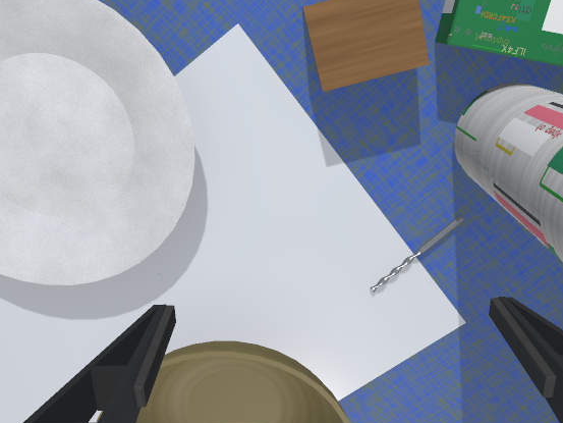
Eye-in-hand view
Seen from the camera, the plate at (x=67, y=136) lies further off than the can at (x=550, y=172) by about 97 millimeters.
The camera sees the block at (x=367, y=34) at a depth of 222 millimeters.
The z-distance from the camera to the bowl at (x=238, y=400) is 317 millimeters.
Seen from the camera, the surface at (x=321, y=312) lies at a depth of 299 millimeters.
